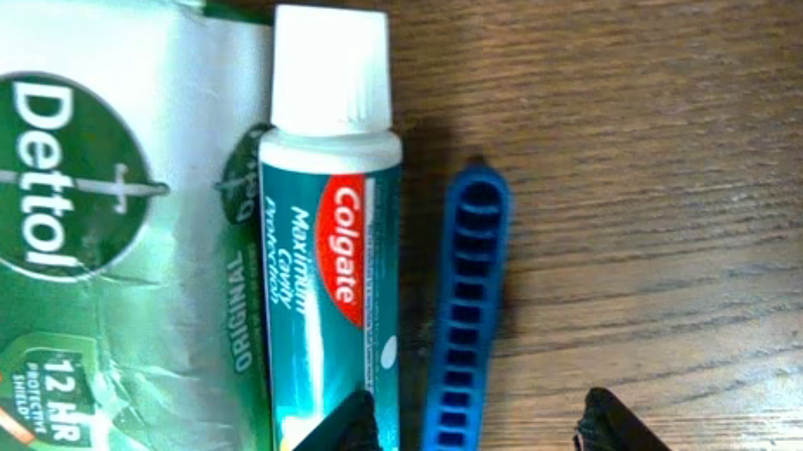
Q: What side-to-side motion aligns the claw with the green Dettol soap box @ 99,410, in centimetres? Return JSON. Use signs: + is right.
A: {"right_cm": -5.7}
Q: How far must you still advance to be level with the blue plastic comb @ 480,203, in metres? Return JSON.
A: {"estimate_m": 0.021}
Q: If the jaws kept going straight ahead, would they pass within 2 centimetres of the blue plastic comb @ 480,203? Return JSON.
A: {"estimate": false}
